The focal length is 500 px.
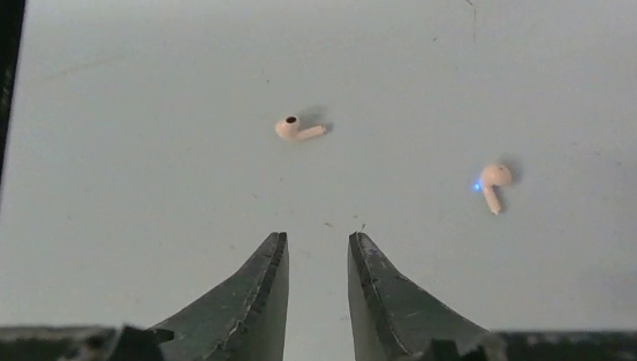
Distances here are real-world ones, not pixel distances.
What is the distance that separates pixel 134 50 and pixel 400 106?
184 mm

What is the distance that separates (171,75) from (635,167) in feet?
1.015

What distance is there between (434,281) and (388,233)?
0.136 feet

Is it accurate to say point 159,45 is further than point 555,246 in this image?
Yes

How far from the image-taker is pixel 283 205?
31.9 centimetres

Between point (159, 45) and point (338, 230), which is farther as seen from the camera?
point (159, 45)

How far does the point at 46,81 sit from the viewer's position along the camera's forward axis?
338 mm

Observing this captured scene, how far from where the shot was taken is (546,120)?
1.054ft

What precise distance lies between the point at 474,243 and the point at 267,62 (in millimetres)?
179

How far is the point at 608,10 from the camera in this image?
0.331 metres

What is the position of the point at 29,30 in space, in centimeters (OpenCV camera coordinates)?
(-20.2, -10.4, 34.4)

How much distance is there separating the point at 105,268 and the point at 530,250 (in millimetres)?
271

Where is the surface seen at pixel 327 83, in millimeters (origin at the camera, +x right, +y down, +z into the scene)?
(6, -64, 329)

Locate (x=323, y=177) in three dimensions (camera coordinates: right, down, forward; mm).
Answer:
(3, -2, 321)

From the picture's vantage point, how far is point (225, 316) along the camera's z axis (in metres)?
0.084

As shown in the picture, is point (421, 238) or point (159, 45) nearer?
point (421, 238)

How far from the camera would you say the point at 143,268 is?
0.317 meters

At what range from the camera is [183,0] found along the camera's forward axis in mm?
342

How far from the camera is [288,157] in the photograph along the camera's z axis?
1.062 ft

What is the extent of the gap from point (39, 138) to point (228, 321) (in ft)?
1.012

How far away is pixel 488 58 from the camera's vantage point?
32.8cm
